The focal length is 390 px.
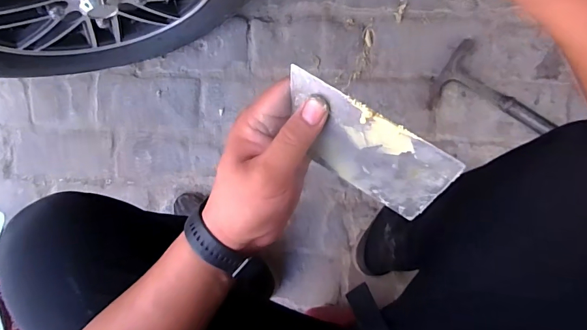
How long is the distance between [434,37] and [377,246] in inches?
17.44

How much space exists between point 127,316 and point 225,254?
0.097m

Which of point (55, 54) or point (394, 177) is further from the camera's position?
point (55, 54)

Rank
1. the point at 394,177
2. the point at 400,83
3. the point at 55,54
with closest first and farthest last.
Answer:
the point at 394,177 → the point at 55,54 → the point at 400,83

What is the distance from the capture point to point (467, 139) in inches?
31.06

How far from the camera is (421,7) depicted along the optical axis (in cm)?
77.9

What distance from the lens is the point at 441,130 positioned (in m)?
0.790

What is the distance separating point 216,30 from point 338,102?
2.067 ft

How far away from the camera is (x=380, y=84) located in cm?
78.0

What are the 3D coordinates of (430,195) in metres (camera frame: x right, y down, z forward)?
(0.097, 0.022, 0.275)

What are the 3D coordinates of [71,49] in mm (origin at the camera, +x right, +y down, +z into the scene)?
(-393, -205, 682)

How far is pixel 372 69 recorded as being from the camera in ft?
2.607

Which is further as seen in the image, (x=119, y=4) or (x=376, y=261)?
(x=376, y=261)

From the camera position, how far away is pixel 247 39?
0.816m

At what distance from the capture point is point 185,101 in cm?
83.9

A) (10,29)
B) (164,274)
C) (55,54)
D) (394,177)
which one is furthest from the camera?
(55,54)

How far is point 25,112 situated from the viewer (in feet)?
2.863

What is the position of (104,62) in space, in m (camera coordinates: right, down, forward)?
(-0.374, -0.204, 0.764)

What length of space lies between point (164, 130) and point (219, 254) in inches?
23.98

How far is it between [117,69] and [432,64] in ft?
2.212

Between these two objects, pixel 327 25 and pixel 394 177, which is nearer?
pixel 394 177

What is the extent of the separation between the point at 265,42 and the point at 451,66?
383mm

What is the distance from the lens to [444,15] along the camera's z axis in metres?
0.776
